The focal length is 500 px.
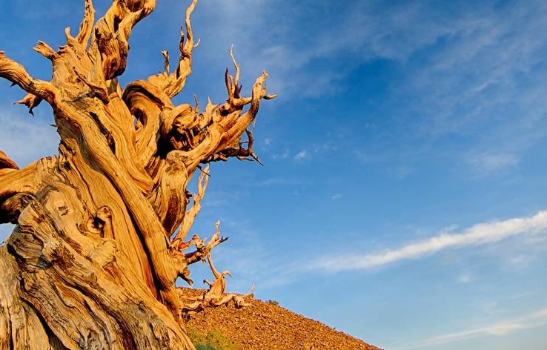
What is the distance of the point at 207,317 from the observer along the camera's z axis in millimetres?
18317

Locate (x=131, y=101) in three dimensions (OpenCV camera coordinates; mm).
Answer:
(-2551, -1311, 8650)

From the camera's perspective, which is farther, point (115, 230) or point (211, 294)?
point (211, 294)

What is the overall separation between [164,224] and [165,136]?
1.53 m

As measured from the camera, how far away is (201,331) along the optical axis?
54.9 feet

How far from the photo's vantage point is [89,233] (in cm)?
646

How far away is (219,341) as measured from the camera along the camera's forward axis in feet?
51.7

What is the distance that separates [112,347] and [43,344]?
1.36m

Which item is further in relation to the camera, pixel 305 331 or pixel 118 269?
pixel 305 331

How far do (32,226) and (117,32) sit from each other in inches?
149

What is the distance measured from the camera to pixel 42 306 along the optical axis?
19.9ft

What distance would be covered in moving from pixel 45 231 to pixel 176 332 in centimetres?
227

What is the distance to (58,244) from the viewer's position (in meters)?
5.91

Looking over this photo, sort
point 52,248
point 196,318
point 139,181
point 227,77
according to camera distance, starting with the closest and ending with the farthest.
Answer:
point 52,248 → point 139,181 → point 227,77 → point 196,318

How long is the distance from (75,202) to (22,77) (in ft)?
8.23

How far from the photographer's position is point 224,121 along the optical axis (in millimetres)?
8735

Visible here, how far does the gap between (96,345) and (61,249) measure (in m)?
1.26

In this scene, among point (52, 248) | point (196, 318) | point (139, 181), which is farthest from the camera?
point (196, 318)

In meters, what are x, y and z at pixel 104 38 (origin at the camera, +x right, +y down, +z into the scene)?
(-2.94, -2.36, 8.31)

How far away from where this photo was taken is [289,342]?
17622 millimetres

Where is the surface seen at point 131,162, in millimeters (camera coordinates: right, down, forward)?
(-2164, -186, 7329)

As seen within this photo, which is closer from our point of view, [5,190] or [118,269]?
[118,269]

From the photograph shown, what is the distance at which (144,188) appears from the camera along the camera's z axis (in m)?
7.21
